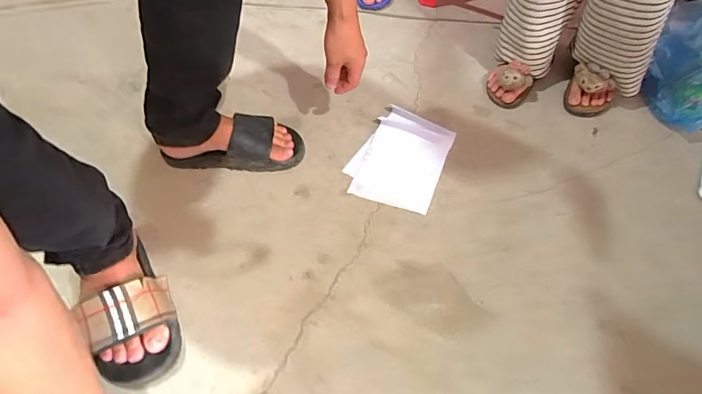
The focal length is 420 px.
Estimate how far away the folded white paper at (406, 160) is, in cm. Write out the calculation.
Opposite edges: (412, 113), (379, 203)
Real size ~ 18.2 cm
Size in pixels = sqrt((412 - 379)**2 + (203 - 113)**2) = 96 px
Depth = focal length * real size / size in pixels = 420 * 18.2 / 96 = 79.6 cm
